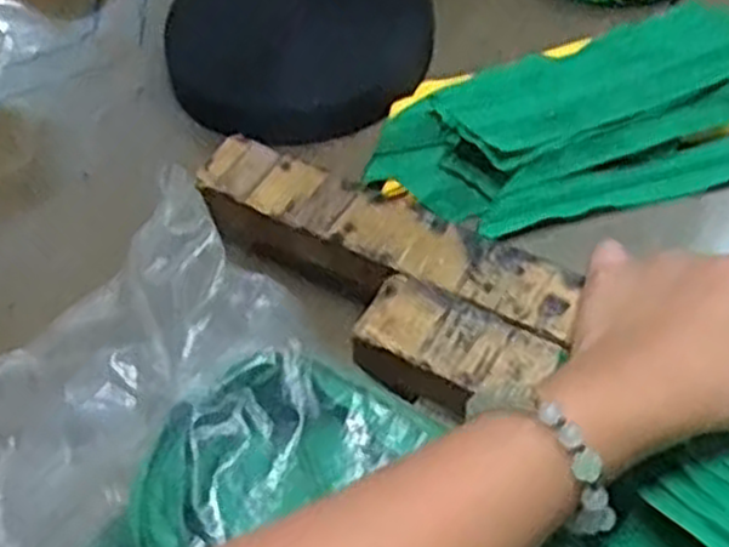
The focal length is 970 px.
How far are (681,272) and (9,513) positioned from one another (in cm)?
28.4

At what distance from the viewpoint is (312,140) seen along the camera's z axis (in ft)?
1.75

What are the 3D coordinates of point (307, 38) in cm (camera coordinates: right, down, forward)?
(-3.2, -13.2, 54.6)

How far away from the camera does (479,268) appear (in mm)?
419

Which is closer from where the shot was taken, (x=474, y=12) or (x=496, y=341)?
(x=496, y=341)

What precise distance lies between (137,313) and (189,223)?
0.04m

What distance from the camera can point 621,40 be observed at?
52.1cm

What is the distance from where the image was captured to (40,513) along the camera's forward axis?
386 millimetres

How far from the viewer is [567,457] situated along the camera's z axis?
30.1cm

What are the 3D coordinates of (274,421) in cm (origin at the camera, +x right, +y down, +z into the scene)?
(-3.2, 5.3, 34.5)

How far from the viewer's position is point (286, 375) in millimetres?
351

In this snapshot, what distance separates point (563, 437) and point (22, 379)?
9.67 inches

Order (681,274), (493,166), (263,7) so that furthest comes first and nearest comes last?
(263,7)
(493,166)
(681,274)

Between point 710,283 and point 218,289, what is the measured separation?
18.8 centimetres

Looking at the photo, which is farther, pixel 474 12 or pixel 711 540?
pixel 474 12

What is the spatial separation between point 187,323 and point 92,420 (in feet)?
0.20

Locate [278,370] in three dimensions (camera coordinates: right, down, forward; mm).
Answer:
(-31, 35, 353)

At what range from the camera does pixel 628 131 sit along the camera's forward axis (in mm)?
505

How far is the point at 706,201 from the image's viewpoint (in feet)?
1.66

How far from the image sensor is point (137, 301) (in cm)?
39.0

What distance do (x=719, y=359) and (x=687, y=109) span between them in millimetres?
215

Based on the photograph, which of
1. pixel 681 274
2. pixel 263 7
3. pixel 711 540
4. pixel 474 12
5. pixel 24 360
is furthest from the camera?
pixel 474 12
